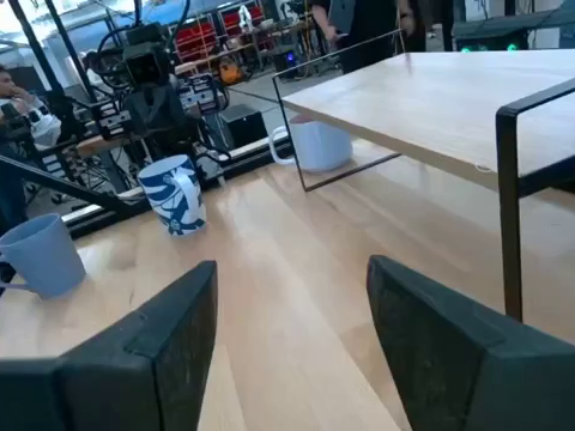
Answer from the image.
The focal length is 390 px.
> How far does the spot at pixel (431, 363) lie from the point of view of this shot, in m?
That's 0.078 meters.
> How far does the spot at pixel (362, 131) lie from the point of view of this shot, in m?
That's 0.331 meters.
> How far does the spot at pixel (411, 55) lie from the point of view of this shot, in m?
That's 0.529 meters.
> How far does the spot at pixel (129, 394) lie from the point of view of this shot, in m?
That's 0.048 meters.
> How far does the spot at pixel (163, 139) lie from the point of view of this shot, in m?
That's 0.681 meters.
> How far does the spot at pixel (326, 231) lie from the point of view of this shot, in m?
That's 0.488 meters.
